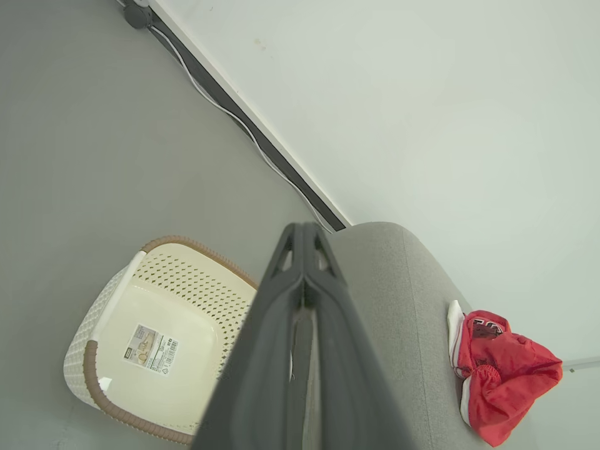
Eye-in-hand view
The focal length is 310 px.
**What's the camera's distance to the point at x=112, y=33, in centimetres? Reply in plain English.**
In camera coordinates, the point at x=112, y=33 has a depth of 60.7 cm.

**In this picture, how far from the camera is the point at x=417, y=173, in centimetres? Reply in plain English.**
The point at x=417, y=173 has a depth from the camera of 88.8 cm.

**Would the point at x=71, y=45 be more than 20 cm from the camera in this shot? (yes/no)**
yes

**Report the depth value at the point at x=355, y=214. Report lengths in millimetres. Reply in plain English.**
The point at x=355, y=214 sits 1043 mm from the camera.

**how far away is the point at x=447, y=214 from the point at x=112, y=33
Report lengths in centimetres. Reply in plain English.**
A straight line from the point at x=112, y=33 to the point at x=447, y=214 would be 101.2 cm long.

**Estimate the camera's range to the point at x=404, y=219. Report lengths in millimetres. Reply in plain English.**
Looking through the camera, the point at x=404, y=219 is about 1022 mm away.

